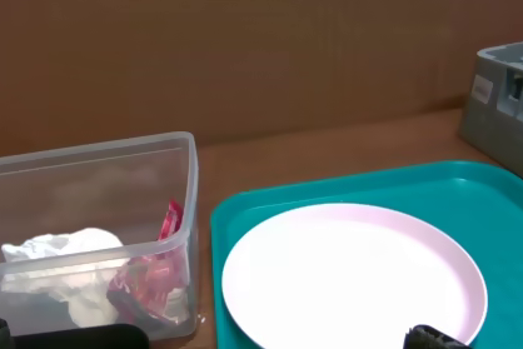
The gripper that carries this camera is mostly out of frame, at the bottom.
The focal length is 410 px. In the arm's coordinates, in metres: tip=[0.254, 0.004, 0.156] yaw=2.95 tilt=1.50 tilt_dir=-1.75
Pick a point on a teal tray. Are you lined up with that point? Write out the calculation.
Teal tray: pixel (516, 215)
Where the gripper would land, going straight down: below the image
Error right in the image ≈ 0.257 m
Error up in the image ≈ 0.243 m
Image right, in the arm's axes = (cos(yaw), sin(yaw)) = (cos(2.95), sin(2.95)) = (-0.982, 0.190)
Image up, in the arm's axes = (-sin(yaw), cos(yaw)) = (-0.190, -0.982)
Move = error right × image right + error up × image up = 0.257 × (-0.982, 0.190) + 0.243 × (-0.190, -0.982) = (-0.299, -0.190) m
Goal = tip + move = (0.254, 0.004) + (-0.299, -0.190) = (-0.045, -0.186) m
Distance to move = √((-0.299)² + (-0.190)²) = 0.354 m
Lined up (within 0.02 m)? 0.354 ≥ 0.02, so no
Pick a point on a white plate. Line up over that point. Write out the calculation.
White plate: pixel (352, 288)
Where the gripper would land, going straight down: below the image
Error right in the image ≈ 0.090 m
Error up in the image ≈ 0.173 m
Image right, in the arm's axes = (cos(yaw), sin(yaw)) = (cos(2.95), sin(2.95)) = (-0.982, 0.190)
Image up, in the arm's axes = (-sin(yaw), cos(yaw)) = (-0.190, -0.982)
Move = error right × image right + error up × image up = 0.090 × (-0.982, 0.190) + 0.173 × (-0.190, -0.982) = (-0.121, -0.153) m
Goal = tip + move = (0.254, 0.004) + (-0.121, -0.153) = (0.133, -0.149) m
Distance to move = √((-0.121)² + (-0.153)²) = 0.195 m
Lined up already (within 0.02 m)? 0.195 ≥ 0.02, so no
